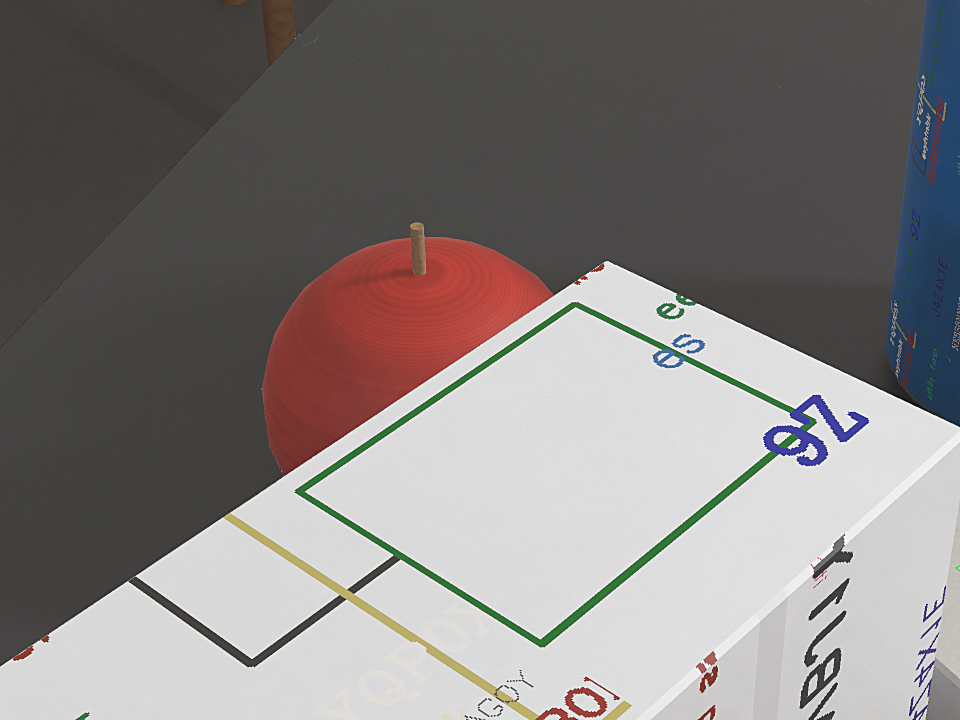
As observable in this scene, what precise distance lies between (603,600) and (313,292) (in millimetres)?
146

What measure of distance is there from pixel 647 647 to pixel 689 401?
4.7 centimetres

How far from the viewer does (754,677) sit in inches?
9.33

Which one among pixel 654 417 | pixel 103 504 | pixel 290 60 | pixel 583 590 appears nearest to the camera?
pixel 583 590

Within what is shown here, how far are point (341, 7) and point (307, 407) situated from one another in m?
0.247

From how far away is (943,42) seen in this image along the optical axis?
36.8 cm

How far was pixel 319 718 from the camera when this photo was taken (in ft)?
0.723

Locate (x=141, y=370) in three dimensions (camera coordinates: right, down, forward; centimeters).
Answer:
(-7.6, 0.2, 43.6)

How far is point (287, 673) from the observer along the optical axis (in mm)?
226

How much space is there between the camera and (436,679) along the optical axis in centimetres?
22.4

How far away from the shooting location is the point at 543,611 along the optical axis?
0.233 metres

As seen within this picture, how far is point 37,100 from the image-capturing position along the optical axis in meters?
1.968

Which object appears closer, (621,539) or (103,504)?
(621,539)

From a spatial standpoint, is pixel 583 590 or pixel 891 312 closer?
pixel 583 590

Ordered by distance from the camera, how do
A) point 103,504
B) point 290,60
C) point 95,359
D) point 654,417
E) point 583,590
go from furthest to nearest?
1. point 290,60
2. point 95,359
3. point 103,504
4. point 654,417
5. point 583,590

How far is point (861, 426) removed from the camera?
0.259 metres

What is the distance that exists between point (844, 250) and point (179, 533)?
6.91 inches

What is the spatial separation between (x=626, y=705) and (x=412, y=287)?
0.149 metres

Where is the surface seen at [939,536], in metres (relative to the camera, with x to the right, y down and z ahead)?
(0.062, 0.024, 0.265)

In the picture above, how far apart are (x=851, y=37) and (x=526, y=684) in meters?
0.365

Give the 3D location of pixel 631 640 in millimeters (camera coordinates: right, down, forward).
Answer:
(18, 33, 229)

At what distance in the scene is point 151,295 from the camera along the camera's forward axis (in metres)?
0.459

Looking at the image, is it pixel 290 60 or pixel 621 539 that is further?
pixel 290 60
